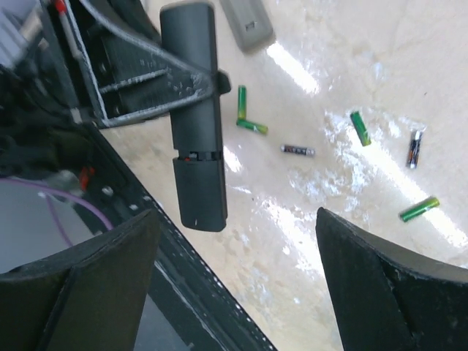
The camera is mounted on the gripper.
How far must the arm move sideways so the gripper is aligned with the grey remote @ 247,16? Give it in cm. A rough figure will do. Use signs: + is left.
-1
How far past the fingertips, in the pointing direction, is the grey remote @ 247,16? Give it in cm. A rough figure will do.
31
